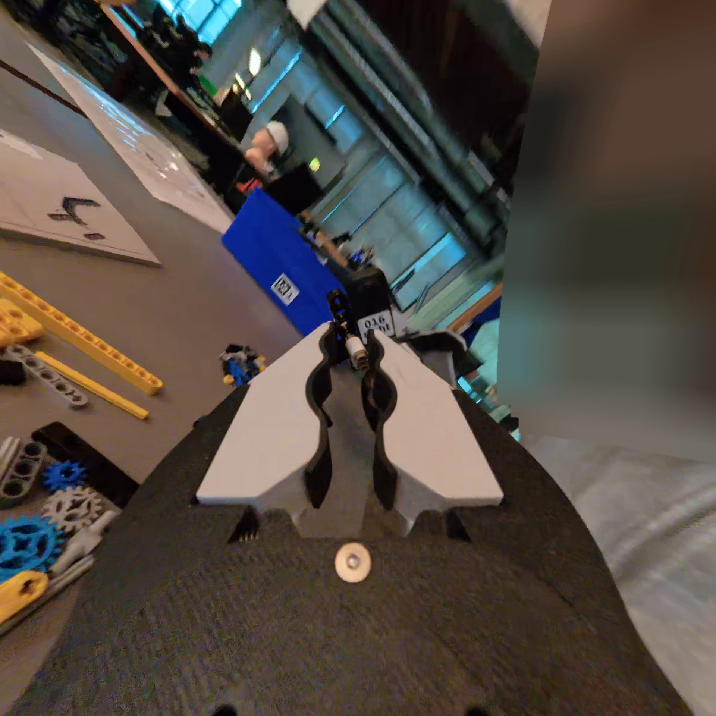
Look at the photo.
the black beam at 338,310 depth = 0.14 metres.
pixel 480,31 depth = 3.02 metres.
pixel 680,479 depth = 0.22 metres.
pixel 429,136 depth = 4.74 metres.
pixel 195,109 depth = 1.77 metres.
pixel 489,227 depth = 4.98 metres.
farther target (pixel 417,75, pixel 519,620) = Pixel 417,75.
